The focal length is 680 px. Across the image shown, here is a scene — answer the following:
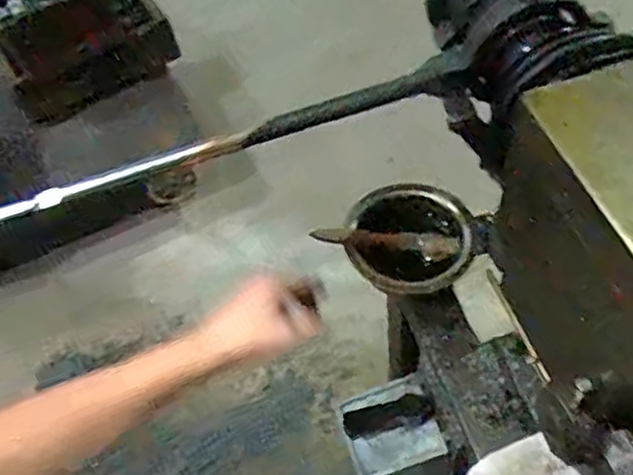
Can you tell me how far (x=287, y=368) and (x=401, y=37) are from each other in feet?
2.993

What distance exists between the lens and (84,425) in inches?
19.07

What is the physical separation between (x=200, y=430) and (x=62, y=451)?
0.944m

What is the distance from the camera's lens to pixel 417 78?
58.5 cm

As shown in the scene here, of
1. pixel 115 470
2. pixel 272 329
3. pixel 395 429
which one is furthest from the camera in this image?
pixel 115 470

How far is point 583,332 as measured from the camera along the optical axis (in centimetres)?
62.6

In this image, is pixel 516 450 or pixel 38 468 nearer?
pixel 38 468

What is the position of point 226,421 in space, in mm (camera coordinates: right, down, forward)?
(-185, 380, 1402)

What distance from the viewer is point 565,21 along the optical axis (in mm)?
592

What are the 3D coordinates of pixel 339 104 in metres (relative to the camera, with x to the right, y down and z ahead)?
(0.020, -0.114, 0.577)

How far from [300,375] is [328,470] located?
0.200 m

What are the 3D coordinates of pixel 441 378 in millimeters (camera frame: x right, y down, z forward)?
(124, 140, 668)

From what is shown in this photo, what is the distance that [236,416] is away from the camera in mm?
1404

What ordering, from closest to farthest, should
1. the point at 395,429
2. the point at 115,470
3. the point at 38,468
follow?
the point at 38,468
the point at 395,429
the point at 115,470

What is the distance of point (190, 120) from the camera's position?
1.821 ft

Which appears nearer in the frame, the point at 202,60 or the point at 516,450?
the point at 202,60

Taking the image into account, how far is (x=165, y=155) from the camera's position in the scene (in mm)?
580

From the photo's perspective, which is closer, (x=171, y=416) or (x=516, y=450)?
(x=516, y=450)

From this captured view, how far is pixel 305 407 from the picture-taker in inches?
55.56

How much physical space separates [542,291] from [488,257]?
0.062 m

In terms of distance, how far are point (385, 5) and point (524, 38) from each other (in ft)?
0.413

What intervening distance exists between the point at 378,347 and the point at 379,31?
2.965 feet

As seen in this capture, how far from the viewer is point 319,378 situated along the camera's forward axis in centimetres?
142.5
